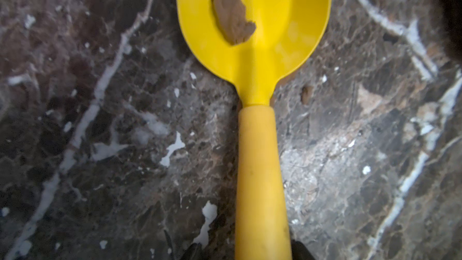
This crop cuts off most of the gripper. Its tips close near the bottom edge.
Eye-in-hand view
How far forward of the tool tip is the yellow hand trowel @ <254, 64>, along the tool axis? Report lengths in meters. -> About 0.028 meters, forward only.
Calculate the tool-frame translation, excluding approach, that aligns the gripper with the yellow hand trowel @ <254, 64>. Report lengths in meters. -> Go 0.005 meters right and 0.085 meters up.
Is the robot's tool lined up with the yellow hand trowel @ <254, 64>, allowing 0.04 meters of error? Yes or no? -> no
